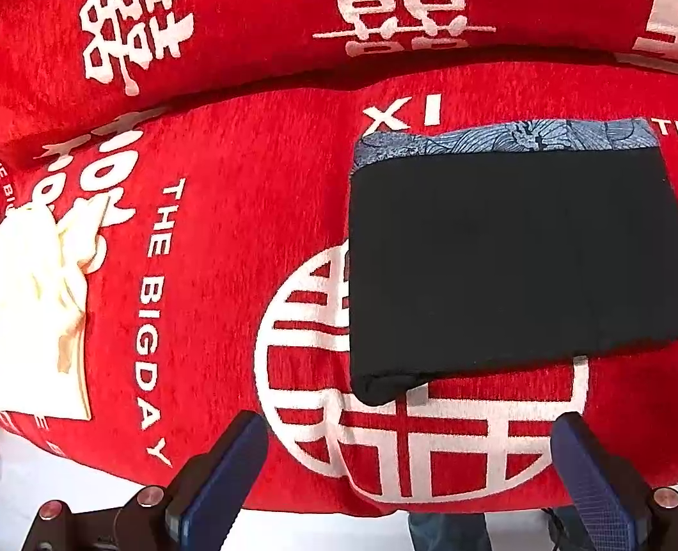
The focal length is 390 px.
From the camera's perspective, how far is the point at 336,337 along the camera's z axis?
1.269ft

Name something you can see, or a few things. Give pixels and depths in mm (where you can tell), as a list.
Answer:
- cream garment [30, 312]
- round white emblem [405, 447]: 328 mm
- red sofa cover [251, 203]: 430 mm
- black pants [520, 261]: 253 mm

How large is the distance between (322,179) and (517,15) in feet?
0.96

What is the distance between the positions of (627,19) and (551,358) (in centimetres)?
40.3

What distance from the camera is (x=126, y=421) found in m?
0.40

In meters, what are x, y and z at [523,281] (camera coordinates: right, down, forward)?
(0.126, 0.003, 0.249)

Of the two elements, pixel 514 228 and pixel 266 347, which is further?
pixel 266 347

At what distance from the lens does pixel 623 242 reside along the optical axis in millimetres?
231

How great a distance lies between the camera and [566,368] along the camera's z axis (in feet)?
0.94

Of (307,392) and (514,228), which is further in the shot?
(307,392)

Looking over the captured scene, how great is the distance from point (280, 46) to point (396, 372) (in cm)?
38.6

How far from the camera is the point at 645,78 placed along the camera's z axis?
0.34m

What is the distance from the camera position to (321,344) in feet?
1.23

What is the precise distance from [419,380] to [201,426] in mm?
242

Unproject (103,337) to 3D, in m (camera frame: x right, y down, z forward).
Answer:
(-0.300, 0.070, 0.429)

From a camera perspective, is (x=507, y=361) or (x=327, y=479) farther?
(x=327, y=479)

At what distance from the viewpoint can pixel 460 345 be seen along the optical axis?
252 millimetres

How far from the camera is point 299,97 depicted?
47.4 cm
